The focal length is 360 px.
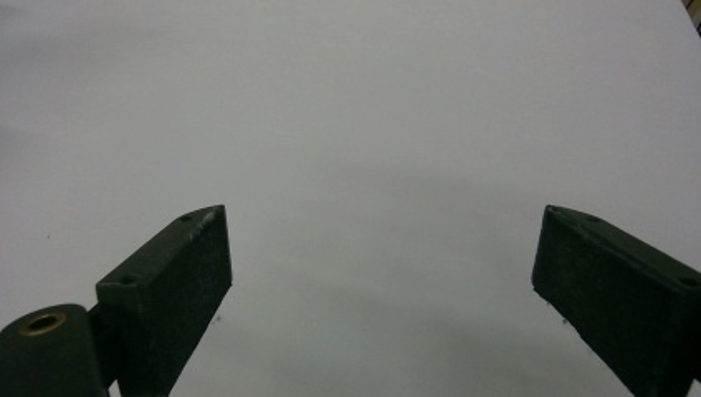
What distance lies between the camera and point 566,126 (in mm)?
190

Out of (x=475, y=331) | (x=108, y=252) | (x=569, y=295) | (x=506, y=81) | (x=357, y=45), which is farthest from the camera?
(x=357, y=45)

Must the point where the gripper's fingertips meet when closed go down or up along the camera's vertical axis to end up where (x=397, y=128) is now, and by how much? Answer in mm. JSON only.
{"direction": "up", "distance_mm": 44}

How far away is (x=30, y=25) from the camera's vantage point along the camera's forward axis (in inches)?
11.64

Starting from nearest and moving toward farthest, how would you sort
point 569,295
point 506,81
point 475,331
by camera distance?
point 569,295 → point 475,331 → point 506,81

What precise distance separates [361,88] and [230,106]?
79mm

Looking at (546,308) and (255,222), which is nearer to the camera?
(546,308)

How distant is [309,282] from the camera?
0.453 feet

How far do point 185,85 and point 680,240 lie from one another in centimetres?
26.8

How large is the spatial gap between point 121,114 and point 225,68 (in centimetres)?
7.0

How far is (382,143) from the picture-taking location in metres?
0.19

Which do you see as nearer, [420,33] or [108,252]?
[108,252]

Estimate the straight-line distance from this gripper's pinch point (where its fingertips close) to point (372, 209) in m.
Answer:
0.05

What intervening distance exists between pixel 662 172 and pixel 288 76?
8.15 inches

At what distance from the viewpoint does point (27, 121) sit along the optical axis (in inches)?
8.32

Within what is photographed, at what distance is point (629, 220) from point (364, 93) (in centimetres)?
14.6

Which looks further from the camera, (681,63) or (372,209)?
(681,63)

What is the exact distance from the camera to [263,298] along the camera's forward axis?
135 millimetres

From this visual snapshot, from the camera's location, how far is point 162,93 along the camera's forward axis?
0.735 feet

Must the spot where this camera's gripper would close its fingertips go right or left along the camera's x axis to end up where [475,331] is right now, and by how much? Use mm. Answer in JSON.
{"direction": "right", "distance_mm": 35}

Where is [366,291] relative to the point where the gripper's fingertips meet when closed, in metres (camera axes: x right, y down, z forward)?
(-0.003, 0.029, 0.022)

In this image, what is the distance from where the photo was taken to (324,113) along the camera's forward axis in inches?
8.06

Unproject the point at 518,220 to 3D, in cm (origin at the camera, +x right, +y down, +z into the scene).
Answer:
(7.2, 1.0, 15.3)

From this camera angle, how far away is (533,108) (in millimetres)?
201

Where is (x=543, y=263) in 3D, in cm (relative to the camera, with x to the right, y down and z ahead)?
(4.9, 1.7, 9.1)

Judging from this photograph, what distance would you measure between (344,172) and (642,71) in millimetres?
200

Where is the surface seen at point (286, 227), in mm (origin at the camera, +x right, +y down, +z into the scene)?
(-27, 13, 155)
